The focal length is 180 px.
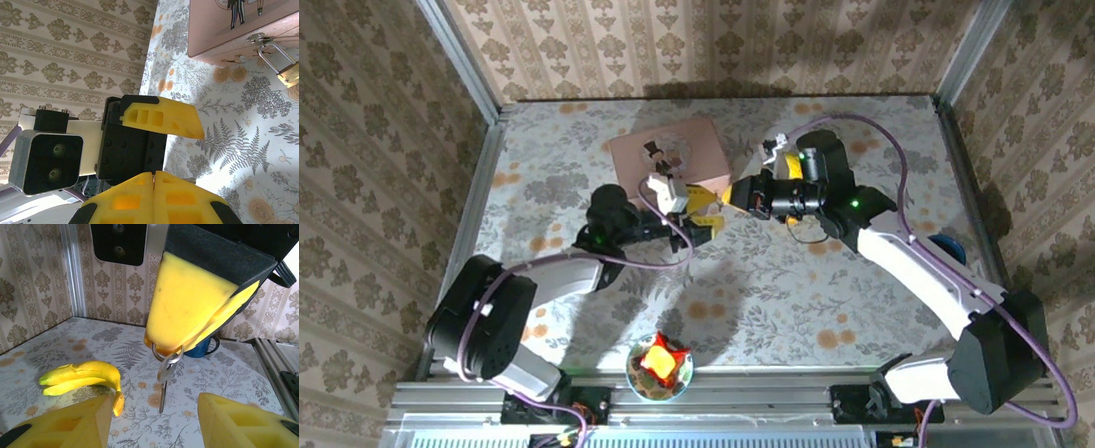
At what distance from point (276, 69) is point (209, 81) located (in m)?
0.150

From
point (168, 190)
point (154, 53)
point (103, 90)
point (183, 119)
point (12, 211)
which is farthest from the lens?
point (103, 90)

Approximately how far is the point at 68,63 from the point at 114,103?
0.555 meters

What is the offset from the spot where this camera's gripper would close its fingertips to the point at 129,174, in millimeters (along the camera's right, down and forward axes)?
(-21, 24, 79)

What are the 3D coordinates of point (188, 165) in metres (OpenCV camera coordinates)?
(0.087, 0.124, 0.422)

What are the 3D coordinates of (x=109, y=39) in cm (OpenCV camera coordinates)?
(-15.4, -26.6, 67.1)

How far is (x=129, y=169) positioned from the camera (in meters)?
0.172

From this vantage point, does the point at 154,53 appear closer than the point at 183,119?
No

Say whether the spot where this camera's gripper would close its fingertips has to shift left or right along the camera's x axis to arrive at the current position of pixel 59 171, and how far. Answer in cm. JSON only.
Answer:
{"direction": "left", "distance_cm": 6.9}

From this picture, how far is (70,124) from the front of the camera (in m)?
0.147

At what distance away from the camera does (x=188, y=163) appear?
0.423m

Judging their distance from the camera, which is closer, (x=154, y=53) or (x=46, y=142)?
(x=46, y=142)

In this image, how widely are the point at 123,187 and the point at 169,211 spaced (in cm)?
2.3

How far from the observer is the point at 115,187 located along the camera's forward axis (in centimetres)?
7.4

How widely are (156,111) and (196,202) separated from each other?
0.240 ft

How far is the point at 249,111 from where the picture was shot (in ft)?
1.017

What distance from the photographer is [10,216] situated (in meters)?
0.265

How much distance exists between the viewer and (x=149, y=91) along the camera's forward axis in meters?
0.621

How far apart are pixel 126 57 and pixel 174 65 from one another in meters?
0.271

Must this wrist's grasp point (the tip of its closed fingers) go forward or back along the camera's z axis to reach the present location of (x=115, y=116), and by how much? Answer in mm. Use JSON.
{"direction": "forward", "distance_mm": 59}

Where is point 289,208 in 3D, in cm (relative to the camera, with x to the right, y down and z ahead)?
(19.0, 13.2, 24.6)

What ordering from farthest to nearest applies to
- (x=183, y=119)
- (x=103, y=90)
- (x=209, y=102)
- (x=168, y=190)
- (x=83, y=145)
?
(x=103, y=90) > (x=209, y=102) > (x=83, y=145) > (x=183, y=119) > (x=168, y=190)

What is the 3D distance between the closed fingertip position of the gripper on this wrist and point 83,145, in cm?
7.9

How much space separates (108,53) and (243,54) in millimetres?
512

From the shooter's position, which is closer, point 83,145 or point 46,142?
point 46,142

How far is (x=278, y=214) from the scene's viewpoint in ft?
0.843

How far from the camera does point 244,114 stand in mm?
317
